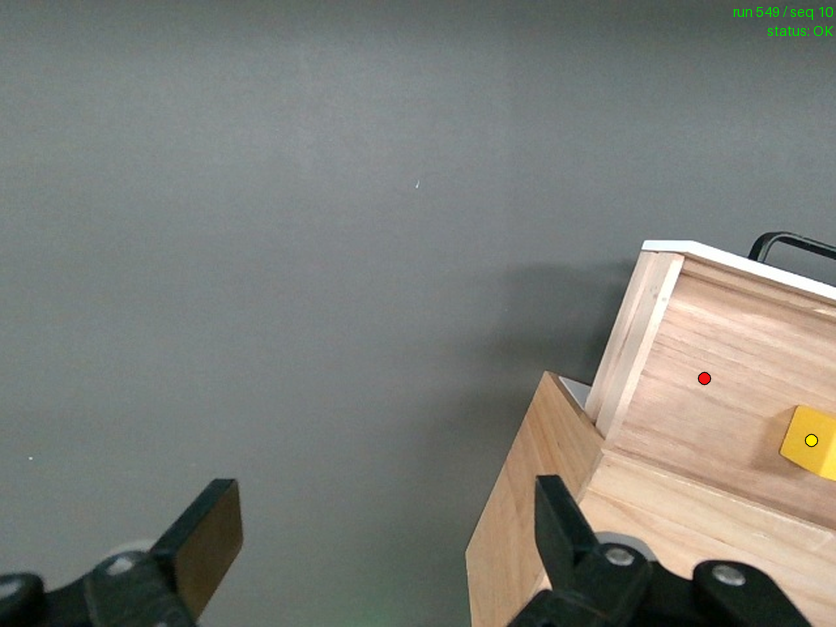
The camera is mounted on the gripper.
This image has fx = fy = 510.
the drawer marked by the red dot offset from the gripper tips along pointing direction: 289 millimetres.
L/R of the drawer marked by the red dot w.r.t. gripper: Right.
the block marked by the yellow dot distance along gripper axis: 256 millimetres.
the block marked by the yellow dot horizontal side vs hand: Right.
